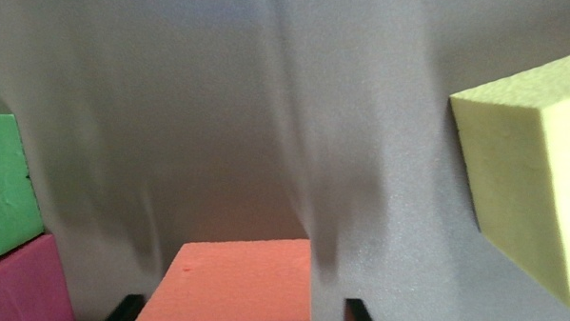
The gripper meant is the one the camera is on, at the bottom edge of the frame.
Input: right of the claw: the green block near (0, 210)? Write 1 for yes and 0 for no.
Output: 0
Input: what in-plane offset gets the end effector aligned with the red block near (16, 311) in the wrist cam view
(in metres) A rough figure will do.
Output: left by 0.10 m; up by 0.01 m
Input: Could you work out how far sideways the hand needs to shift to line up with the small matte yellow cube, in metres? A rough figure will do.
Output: right by 0.08 m
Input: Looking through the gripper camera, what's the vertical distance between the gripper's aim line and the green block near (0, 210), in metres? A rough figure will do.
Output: up by 0.05 m
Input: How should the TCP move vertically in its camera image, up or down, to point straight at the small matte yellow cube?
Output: up
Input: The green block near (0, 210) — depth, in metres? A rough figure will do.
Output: approx. 0.16 m
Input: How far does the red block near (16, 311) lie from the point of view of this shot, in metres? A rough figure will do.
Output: approx. 0.16 m
